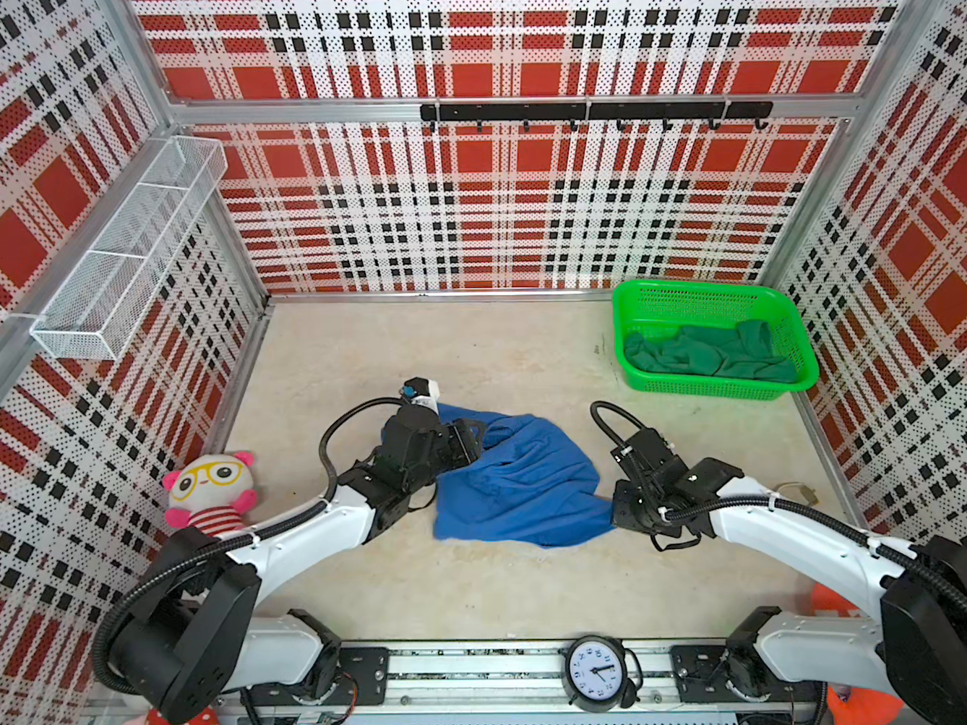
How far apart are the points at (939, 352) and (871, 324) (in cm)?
14.9
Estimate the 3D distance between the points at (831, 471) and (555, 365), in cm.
55.6
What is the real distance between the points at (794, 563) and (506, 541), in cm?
44.6
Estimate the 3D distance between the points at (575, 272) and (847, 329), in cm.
56.0
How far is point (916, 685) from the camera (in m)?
0.43
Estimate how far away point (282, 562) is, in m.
0.49
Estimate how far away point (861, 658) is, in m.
0.50
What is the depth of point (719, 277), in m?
1.23
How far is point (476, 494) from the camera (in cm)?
90.8
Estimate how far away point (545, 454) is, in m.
0.95
